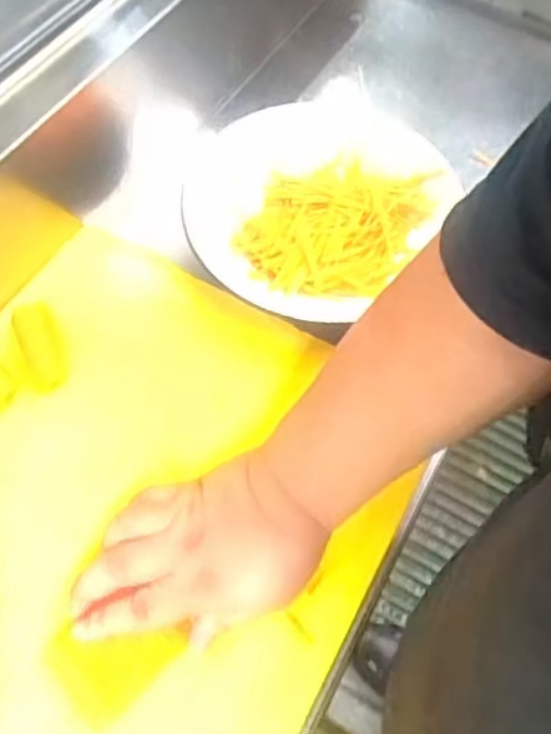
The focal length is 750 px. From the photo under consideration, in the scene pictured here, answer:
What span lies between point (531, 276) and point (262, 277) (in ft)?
1.04

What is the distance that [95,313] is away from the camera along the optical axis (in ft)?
1.91

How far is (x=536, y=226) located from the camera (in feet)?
1.11

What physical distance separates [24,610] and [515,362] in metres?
0.35

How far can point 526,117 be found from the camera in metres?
0.80

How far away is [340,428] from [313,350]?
0.17 meters

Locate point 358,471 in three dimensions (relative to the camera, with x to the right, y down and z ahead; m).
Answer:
(0.050, 0.062, 0.453)

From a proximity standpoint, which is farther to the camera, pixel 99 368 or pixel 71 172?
pixel 71 172

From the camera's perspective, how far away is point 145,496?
0.51 metres

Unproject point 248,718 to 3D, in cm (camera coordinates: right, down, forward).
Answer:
(-1.7, 22.8, 51.1)

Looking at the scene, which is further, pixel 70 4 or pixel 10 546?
pixel 70 4

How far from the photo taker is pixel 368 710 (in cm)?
126.6

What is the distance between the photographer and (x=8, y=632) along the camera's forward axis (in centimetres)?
50.1

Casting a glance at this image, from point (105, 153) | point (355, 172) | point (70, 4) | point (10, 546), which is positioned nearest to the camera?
point (10, 546)

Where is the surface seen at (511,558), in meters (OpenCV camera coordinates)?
(0.097, 0.078, 0.311)

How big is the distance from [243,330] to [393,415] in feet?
0.70

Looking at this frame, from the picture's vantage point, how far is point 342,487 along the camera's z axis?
462 millimetres

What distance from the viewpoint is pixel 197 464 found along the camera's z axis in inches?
22.53

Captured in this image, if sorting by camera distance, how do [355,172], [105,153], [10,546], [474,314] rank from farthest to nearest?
[105,153], [355,172], [10,546], [474,314]

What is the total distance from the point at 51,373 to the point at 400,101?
0.47m

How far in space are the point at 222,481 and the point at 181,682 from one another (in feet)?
0.44

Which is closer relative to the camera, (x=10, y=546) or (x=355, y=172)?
(x=10, y=546)

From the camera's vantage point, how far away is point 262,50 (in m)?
0.89
